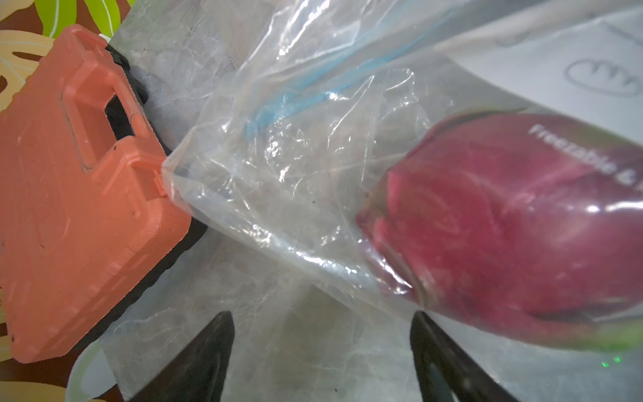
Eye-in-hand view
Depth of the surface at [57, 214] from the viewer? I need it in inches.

7.7 inches

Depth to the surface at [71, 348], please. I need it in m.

0.203 meters

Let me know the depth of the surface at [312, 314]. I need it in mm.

172 millimeters

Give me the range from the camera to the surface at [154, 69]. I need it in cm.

27.6 centimeters

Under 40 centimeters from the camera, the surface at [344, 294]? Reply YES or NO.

YES

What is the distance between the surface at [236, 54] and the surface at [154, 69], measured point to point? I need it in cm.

12.3 centimeters

